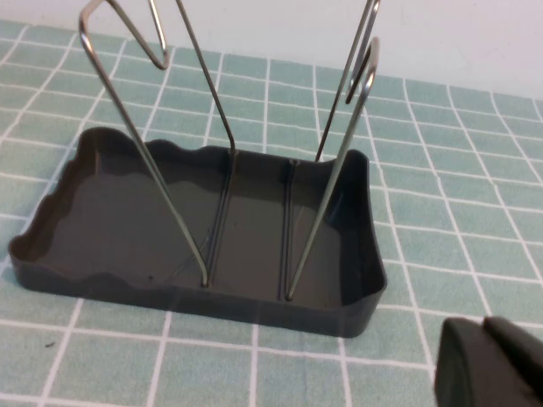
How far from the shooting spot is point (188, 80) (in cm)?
63.6

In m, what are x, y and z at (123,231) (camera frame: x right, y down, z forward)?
(-0.121, 0.023, 0.433)

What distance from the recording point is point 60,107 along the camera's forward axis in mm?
549

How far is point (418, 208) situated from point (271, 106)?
0.211m

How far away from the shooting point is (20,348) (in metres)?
0.339

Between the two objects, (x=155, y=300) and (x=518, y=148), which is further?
(x=518, y=148)

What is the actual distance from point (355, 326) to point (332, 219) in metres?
0.128

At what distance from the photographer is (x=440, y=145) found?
0.616 metres

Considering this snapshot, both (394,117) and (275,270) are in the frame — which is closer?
(275,270)

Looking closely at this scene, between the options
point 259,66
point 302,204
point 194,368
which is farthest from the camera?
point 259,66

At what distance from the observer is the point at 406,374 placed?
0.372 m

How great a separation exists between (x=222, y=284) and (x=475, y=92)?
50.3 centimetres

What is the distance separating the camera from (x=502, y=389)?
3.39 inches

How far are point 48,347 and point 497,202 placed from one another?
1.448ft

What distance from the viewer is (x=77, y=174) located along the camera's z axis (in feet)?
1.552

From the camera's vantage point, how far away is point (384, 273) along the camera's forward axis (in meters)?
0.390

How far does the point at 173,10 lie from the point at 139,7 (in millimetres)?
42

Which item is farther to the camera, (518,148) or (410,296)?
(518,148)

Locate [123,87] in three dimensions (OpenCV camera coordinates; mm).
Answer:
(-165, -129, 596)

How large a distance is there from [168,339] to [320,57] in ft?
1.541

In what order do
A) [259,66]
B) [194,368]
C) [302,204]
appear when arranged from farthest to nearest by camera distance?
1. [259,66]
2. [302,204]
3. [194,368]

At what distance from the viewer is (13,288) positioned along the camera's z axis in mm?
373

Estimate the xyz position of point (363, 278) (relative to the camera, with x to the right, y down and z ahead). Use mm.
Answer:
(73, 60, 420)
